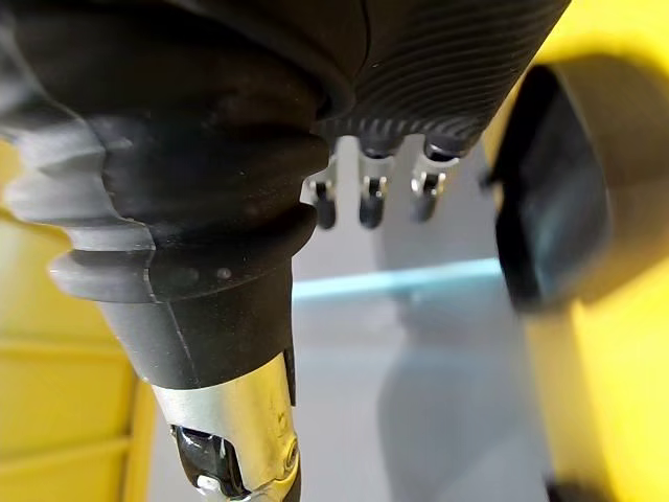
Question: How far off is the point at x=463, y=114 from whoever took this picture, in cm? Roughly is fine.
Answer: 10 cm.

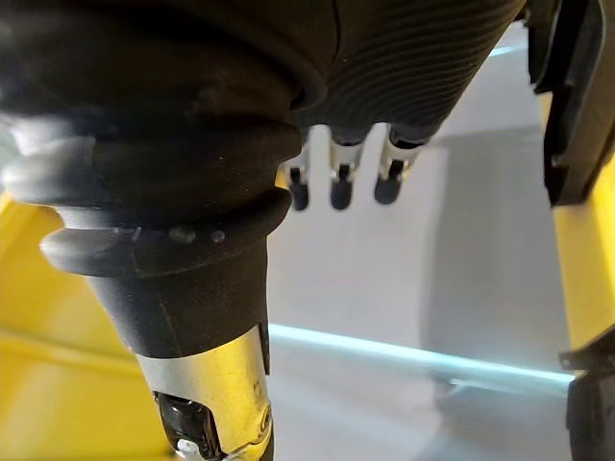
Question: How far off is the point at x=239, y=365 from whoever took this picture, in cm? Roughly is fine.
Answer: 9 cm.

